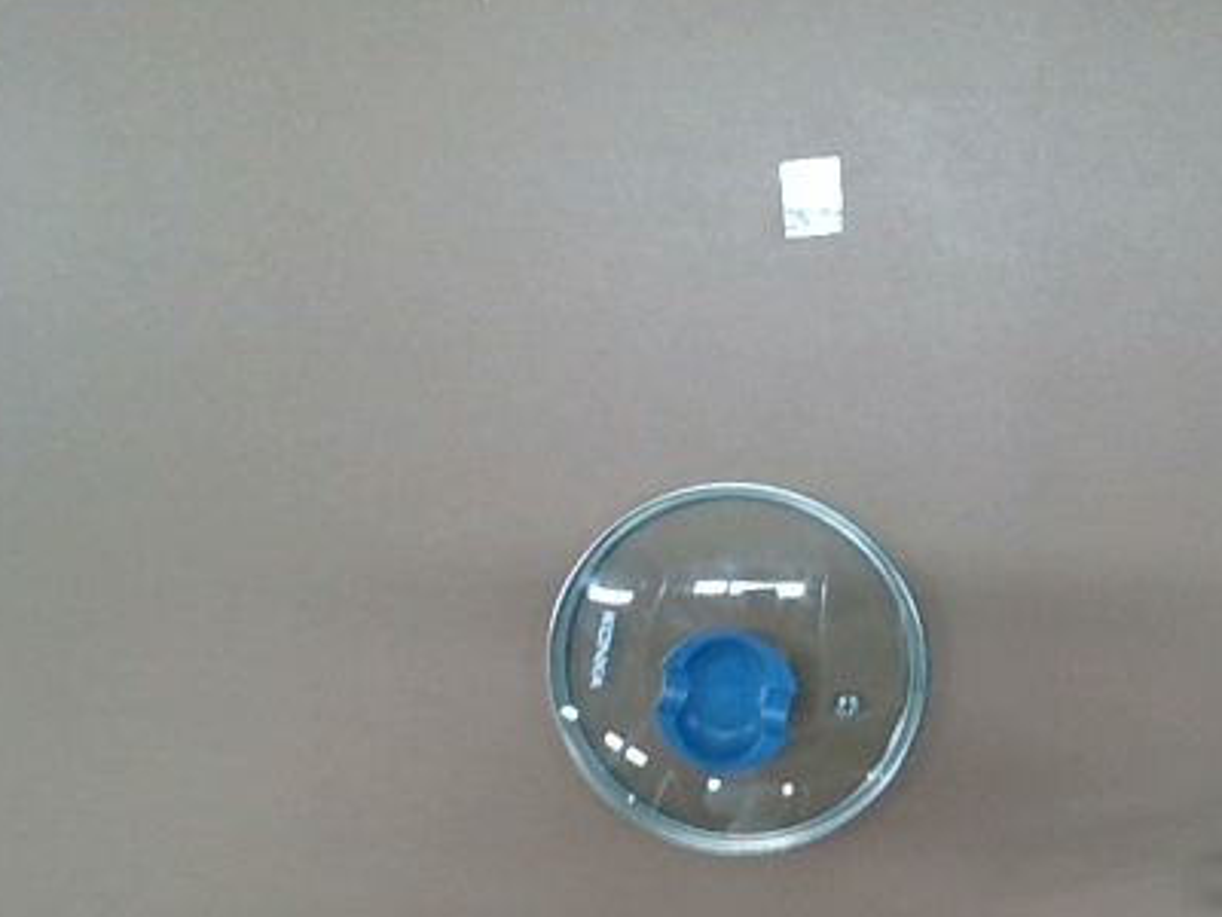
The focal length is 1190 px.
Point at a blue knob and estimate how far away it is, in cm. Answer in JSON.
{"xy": [731, 683], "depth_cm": 49.5}
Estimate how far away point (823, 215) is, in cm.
49.5
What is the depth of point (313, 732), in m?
0.56
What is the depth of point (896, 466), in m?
0.51
